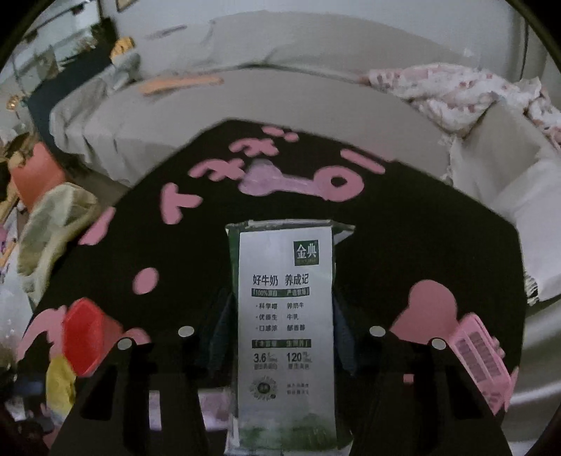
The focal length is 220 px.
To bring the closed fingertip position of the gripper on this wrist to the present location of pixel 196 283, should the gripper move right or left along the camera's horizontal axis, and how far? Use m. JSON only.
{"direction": "left", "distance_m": 0.072}

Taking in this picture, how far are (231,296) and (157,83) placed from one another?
1.051 m

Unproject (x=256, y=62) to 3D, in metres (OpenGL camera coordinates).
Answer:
(-0.105, 0.745, -0.712)

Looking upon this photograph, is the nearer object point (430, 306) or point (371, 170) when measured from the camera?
point (430, 306)

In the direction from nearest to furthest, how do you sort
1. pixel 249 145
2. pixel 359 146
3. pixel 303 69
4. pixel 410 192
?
1. pixel 410 192
2. pixel 249 145
3. pixel 359 146
4. pixel 303 69

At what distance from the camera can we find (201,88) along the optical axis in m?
0.582

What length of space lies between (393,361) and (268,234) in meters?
0.088

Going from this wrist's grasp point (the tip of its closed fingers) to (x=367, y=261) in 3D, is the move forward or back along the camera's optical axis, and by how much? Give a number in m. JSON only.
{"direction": "forward", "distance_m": 0.041}

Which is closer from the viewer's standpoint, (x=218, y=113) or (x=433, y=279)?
(x=433, y=279)

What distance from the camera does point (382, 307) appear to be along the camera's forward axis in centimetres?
14.6

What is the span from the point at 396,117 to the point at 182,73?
1.104 meters

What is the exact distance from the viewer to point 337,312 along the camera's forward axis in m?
0.094

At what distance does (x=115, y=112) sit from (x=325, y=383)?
1129 millimetres

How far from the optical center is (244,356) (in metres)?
0.092

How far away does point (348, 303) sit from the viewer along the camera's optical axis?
0.320ft

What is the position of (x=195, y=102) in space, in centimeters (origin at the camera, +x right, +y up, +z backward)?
(-25.3, 39.4, -51.9)

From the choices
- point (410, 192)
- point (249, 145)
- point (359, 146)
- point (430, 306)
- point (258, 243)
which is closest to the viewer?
point (258, 243)

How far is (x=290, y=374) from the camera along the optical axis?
8.6cm

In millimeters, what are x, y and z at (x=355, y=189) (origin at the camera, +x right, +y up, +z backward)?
(80, 50, -221)

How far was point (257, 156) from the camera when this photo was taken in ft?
0.886

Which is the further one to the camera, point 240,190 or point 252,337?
point 240,190

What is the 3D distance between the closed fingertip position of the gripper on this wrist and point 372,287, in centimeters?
7.6

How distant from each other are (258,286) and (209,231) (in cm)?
11.3

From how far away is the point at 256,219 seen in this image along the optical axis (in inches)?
8.07

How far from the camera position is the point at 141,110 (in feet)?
1.917

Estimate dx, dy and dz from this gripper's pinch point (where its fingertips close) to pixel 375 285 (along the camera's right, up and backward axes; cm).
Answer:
(7.3, -0.2, -2.8)

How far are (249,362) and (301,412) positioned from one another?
1.44 inches
